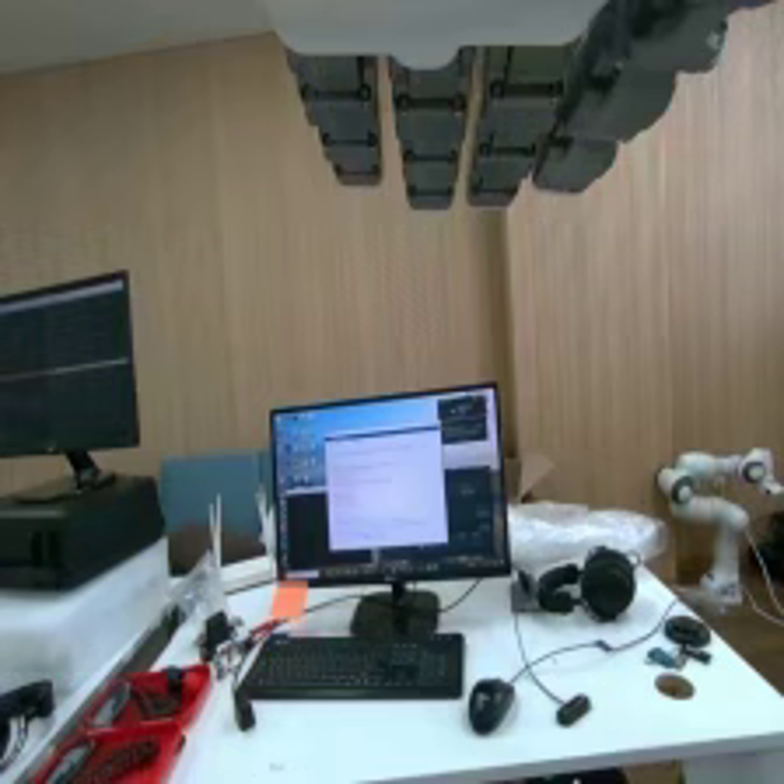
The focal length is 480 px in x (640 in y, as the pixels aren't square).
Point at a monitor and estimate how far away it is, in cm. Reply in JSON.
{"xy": [397, 491], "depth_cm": 109.4}
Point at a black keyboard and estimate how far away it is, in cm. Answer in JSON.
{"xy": [288, 666], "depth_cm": 97.8}
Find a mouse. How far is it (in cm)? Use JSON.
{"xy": [491, 701], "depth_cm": 79.4}
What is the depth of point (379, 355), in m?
2.70
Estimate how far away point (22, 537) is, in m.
1.06
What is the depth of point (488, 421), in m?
1.07
